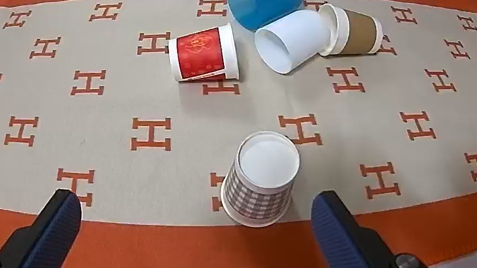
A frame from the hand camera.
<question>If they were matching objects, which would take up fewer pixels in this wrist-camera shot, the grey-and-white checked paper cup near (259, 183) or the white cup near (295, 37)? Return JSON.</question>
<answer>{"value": "the white cup"}</answer>
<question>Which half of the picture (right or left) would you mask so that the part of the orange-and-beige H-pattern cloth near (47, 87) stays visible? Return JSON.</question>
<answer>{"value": "right"}</answer>
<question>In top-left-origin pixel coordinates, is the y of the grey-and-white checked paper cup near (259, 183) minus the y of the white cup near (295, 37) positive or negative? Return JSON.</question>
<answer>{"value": "positive"}</answer>
